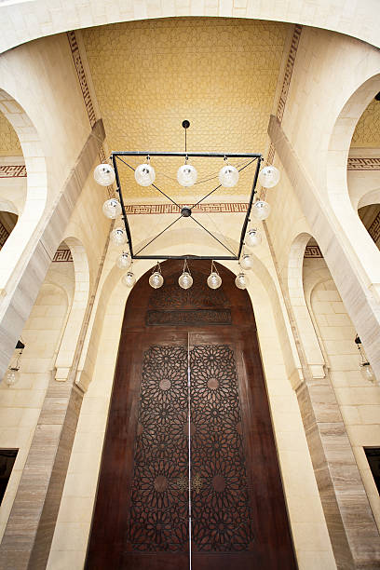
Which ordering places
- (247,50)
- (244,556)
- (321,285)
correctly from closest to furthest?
1. (244,556)
2. (247,50)
3. (321,285)

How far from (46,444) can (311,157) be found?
10.9ft

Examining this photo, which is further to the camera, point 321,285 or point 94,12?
point 321,285

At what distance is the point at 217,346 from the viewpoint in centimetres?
374

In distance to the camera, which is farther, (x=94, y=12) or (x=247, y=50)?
(x=247, y=50)

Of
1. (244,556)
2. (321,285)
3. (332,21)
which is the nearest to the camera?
(332,21)

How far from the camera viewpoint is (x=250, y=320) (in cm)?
393

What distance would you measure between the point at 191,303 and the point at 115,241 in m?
1.79

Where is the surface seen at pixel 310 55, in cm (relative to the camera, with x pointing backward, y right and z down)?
(-278, 105, -200)

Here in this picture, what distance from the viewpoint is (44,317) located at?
3697 millimetres

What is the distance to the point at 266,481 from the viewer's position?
2881mm

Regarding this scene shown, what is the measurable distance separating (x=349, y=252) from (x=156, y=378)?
2337 mm

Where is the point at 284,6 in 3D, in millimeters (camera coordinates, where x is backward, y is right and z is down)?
(-2076, 615, -1815)

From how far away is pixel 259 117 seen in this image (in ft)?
12.3

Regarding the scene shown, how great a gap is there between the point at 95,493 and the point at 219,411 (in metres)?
1.34

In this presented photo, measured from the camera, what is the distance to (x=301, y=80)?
2.97 metres

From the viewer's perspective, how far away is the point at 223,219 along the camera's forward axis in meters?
4.48

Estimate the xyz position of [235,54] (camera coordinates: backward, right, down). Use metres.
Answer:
(-3.29, 0.46, -2.37)

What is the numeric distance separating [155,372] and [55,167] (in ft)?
7.46

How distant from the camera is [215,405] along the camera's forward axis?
3.33 meters

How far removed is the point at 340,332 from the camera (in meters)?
3.49

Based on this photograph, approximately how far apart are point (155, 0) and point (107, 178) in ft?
3.97
